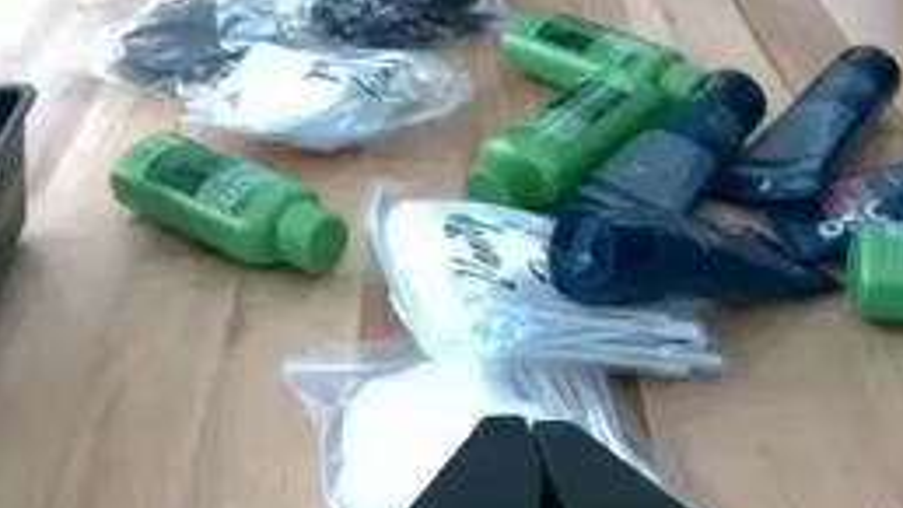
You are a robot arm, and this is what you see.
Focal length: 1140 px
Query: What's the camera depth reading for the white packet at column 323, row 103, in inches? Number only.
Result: 19
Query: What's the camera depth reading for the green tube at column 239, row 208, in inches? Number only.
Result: 16
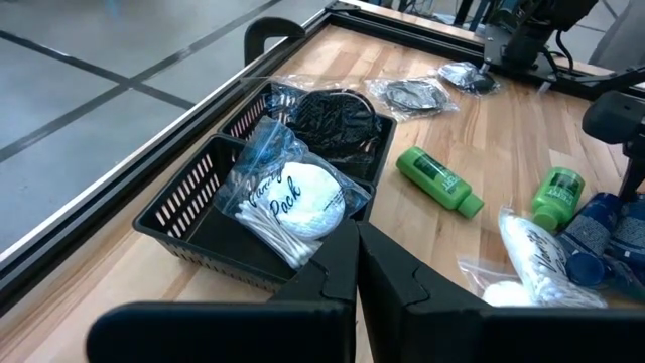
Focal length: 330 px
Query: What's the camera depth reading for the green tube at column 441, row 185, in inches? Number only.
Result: 14
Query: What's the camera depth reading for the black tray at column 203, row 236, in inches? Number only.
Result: 11
